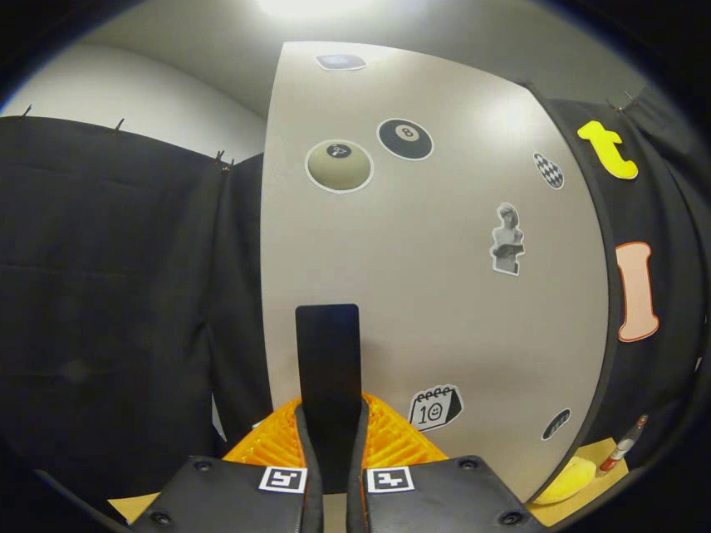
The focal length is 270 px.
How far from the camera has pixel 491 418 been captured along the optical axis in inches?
6.59

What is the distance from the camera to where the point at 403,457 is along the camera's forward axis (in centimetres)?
7.1

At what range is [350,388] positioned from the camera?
4.61 inches

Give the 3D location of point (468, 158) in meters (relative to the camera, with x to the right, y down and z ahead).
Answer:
(0.094, -0.103, 0.196)

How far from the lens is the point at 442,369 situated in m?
0.16

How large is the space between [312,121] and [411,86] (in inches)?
4.58

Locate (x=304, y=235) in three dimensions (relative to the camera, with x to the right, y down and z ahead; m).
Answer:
(-0.030, -0.022, 0.161)

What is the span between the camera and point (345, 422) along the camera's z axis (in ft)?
0.37

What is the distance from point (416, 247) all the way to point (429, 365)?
3.49 inches

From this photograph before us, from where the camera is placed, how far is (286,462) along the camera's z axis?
6.7cm

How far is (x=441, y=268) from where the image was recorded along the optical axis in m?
0.17

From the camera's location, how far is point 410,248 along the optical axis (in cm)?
17.2

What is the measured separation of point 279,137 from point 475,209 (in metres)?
0.15

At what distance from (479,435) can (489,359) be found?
0.08 meters

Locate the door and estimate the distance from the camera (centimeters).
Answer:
[433,251], 17.5 centimeters
